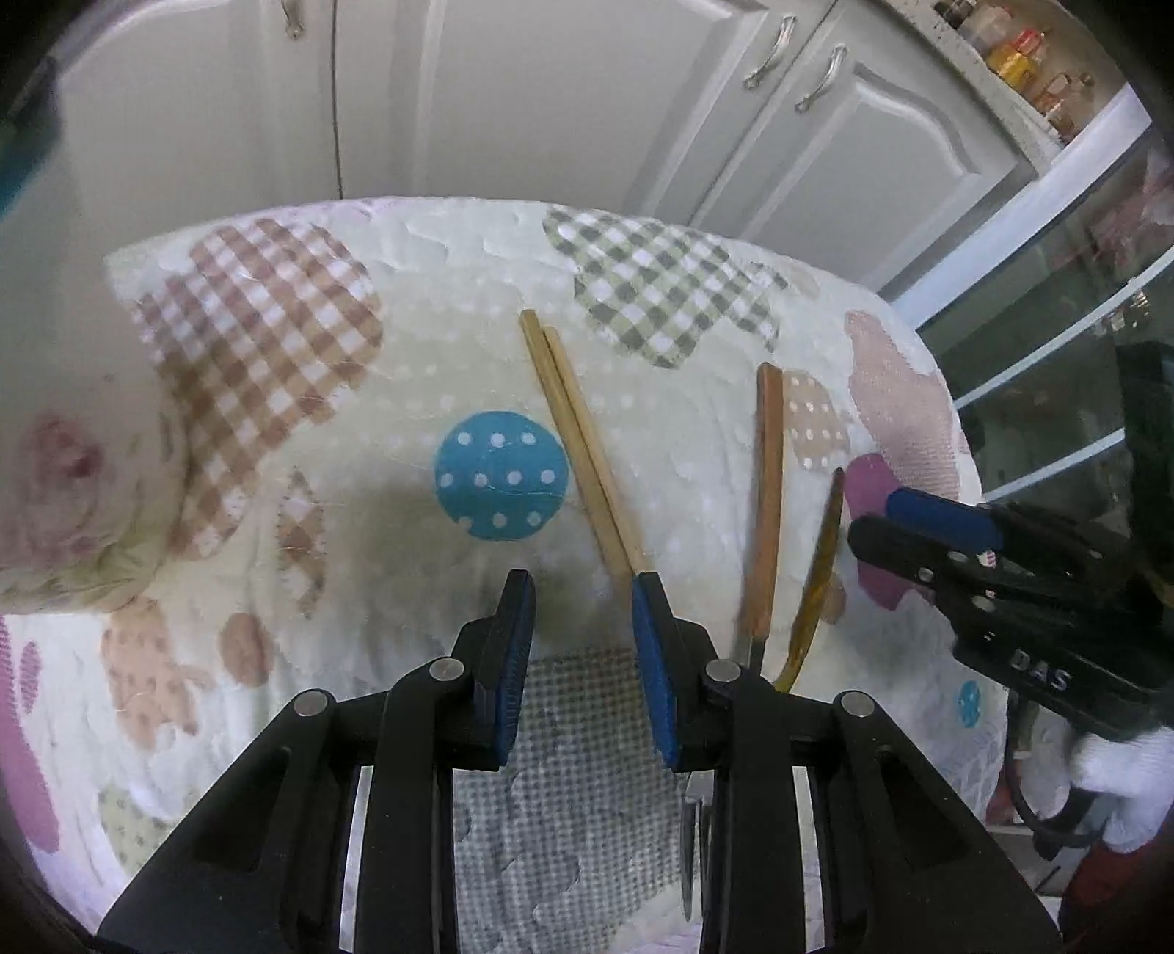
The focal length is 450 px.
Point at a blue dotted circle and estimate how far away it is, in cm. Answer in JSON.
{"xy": [503, 472], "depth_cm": 13.7}
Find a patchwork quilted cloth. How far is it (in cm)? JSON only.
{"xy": [340, 352], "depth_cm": 13.4}
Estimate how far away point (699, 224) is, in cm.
52.9
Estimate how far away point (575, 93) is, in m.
0.327
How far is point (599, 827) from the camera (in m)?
0.108
